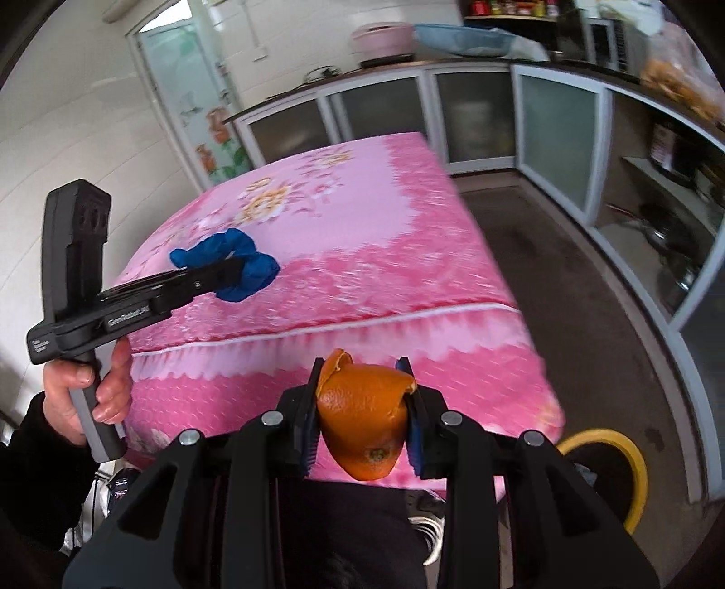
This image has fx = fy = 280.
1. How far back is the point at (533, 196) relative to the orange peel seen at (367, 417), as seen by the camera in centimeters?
111.6 centimeters
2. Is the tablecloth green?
No, it's pink.
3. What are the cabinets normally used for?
Storing kitchen items
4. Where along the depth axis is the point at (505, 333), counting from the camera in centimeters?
23.0 centimeters
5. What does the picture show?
A black gripper holds an orange peel in front of a table with a pink floral cloth in a kitchen, while a hand on the left holds another gripper with a crumpled blue item.
